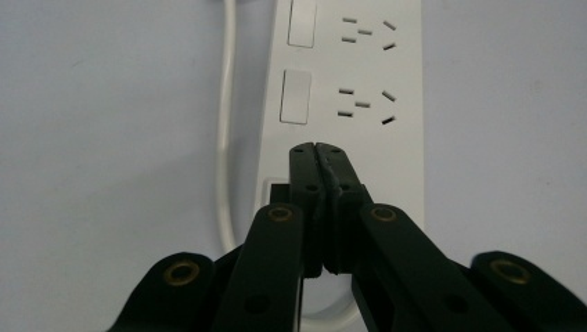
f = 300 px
For someone standing across from the camera and looking straight back at it, is the power strip to the right or left of the rocker switch? Answer in JSON.
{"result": "left"}
Is this statement false or true: the rocker switch is not to the right of the power strip? Answer in JSON.
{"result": "true"}
